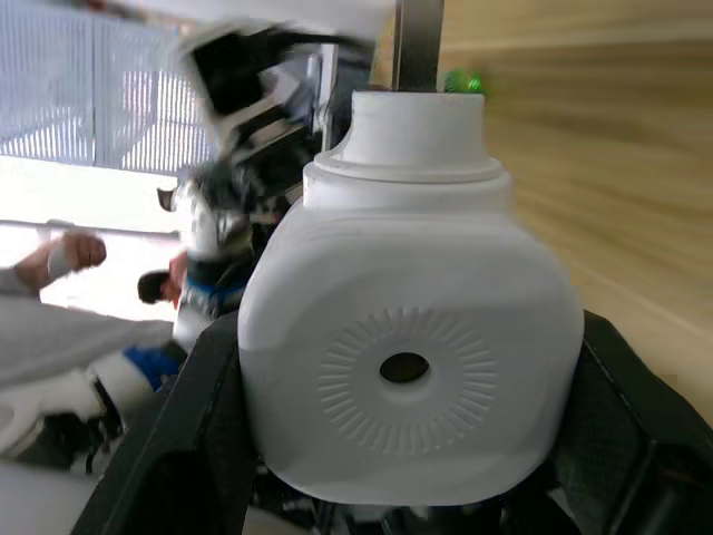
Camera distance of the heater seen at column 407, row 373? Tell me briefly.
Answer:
Somewhere near 76 millimetres.
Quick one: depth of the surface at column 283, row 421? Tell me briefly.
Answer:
Estimated at 75 millimetres.
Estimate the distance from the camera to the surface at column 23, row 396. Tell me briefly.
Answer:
Maybe 310 millimetres.
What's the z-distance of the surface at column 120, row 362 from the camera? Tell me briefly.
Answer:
Close to 337 millimetres.
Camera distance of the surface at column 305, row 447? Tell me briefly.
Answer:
About 78 millimetres from the camera.
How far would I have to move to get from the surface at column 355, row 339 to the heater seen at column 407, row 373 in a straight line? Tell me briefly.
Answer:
Roughly 13 millimetres in a straight line.
